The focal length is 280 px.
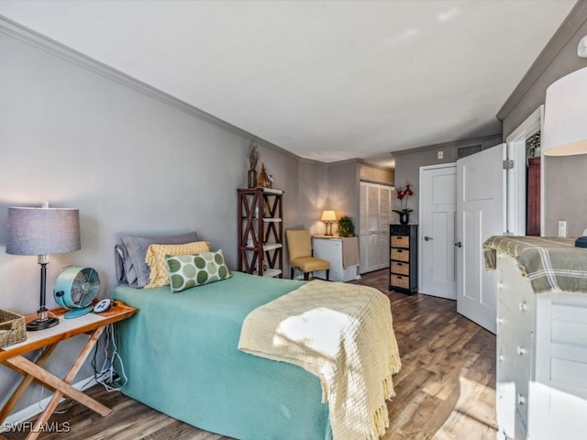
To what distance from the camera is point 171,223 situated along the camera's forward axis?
2.71 m

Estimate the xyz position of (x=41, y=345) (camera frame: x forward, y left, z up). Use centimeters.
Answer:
(138, 125, -62)

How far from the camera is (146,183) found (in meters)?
2.48

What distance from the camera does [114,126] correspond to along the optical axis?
7.34ft

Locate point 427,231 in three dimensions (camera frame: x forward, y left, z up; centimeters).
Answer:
(430, -208, -18)

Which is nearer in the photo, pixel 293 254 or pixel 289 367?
pixel 289 367

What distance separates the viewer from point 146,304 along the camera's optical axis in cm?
188

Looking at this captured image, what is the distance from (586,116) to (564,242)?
524mm

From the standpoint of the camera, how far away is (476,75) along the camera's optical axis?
2.27 meters

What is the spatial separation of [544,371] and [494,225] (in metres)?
2.40

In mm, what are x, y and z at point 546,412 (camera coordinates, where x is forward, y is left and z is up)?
(955, -869, -664)

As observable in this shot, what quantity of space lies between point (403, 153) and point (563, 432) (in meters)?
4.36

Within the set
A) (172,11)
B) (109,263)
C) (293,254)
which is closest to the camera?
(172,11)

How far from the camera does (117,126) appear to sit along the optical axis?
226 centimetres

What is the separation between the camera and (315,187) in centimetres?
550

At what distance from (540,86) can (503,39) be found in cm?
66

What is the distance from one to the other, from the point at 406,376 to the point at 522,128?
242 cm

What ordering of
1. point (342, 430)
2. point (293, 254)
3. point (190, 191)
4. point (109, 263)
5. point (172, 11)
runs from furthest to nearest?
point (293, 254), point (190, 191), point (109, 263), point (172, 11), point (342, 430)

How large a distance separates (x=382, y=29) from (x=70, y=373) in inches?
109

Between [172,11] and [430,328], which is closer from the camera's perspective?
[172,11]

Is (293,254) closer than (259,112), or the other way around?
(259,112)

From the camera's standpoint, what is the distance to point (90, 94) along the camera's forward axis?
2080 mm

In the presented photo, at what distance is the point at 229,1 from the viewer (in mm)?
1466
